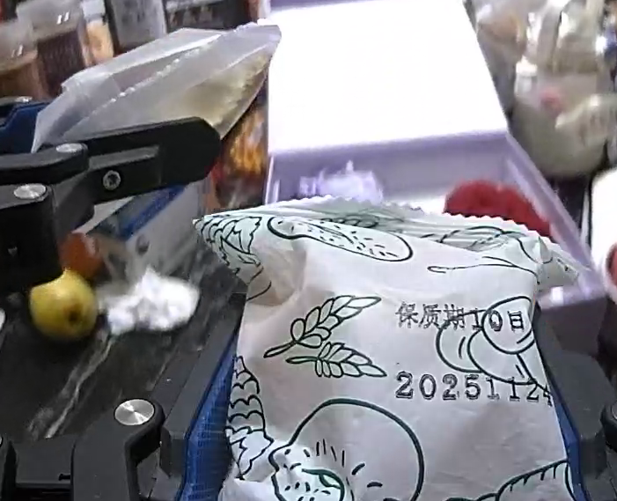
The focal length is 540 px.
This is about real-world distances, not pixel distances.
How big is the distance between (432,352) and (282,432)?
0.027 m

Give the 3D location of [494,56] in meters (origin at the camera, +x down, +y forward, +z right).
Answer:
(-0.221, 0.570, 0.213)

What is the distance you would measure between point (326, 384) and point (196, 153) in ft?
0.286

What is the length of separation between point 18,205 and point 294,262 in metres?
0.053

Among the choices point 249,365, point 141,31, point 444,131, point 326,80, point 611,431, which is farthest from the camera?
point 326,80

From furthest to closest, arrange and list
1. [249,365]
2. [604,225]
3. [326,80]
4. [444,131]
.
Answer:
[326,80] → [444,131] → [604,225] → [249,365]

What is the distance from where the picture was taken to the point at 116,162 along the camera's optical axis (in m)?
0.128

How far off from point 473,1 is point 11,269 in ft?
1.987

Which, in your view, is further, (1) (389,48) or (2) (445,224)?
(1) (389,48)

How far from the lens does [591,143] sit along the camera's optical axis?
1.437 feet

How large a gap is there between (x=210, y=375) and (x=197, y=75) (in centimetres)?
8.6

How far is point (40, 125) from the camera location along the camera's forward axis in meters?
0.139

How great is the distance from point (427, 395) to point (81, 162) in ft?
0.298

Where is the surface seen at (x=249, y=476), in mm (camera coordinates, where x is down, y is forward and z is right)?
(36, 81, -10)

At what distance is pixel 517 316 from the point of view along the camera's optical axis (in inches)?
3.69

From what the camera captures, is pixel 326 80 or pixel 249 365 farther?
pixel 326 80

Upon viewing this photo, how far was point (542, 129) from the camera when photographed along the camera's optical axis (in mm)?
456

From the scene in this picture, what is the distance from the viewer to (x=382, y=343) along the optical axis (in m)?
0.087

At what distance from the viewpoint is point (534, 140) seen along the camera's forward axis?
0.472 meters

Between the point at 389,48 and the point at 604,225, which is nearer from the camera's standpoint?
the point at 604,225

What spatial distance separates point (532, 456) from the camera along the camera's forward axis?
7.5 cm

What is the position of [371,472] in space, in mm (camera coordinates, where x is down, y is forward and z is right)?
(33, 76, 8)

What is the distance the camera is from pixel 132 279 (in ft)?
1.397
